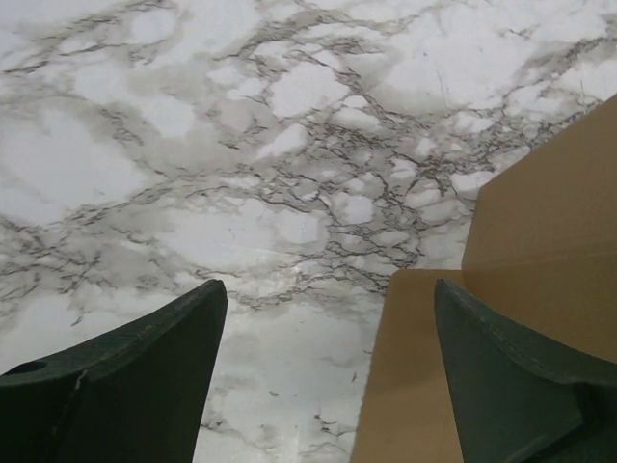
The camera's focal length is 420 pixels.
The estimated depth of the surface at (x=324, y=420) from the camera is 11.0 in.
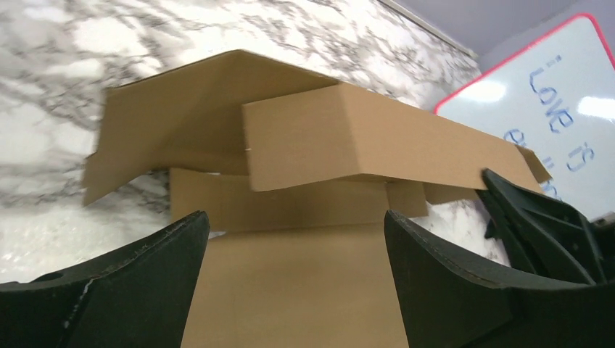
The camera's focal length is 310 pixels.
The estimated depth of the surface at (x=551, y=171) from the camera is 22.9 in.
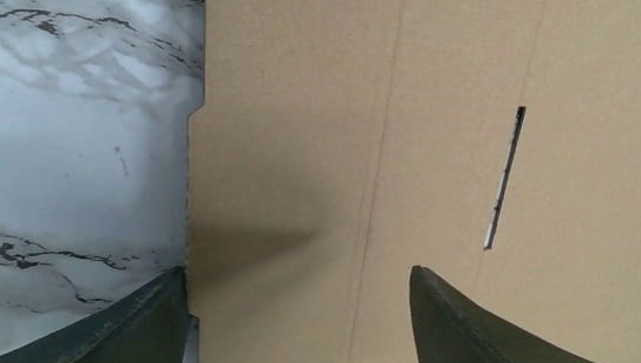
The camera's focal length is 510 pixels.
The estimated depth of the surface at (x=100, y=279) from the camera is 5.5 in.
